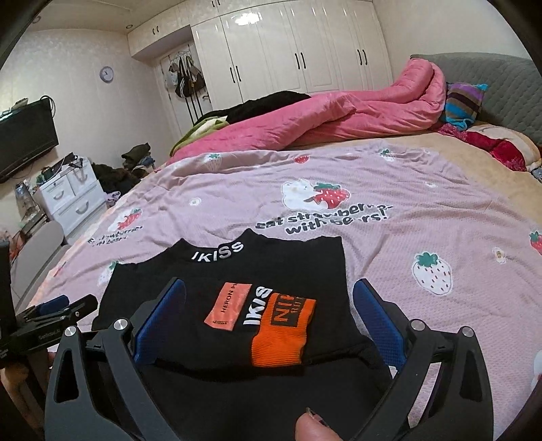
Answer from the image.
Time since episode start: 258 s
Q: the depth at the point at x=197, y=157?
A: 65.8 cm
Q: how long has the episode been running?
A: It has been running for 258 s.
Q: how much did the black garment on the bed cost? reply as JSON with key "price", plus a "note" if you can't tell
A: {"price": null, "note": "can't tell the price from the photo"}
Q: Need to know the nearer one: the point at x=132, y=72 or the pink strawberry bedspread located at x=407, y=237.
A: The pink strawberry bedspread located at x=407, y=237
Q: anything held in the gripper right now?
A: No, there's nothing between the gripper's jaws.
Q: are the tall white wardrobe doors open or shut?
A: The wardrobe doors are shut.
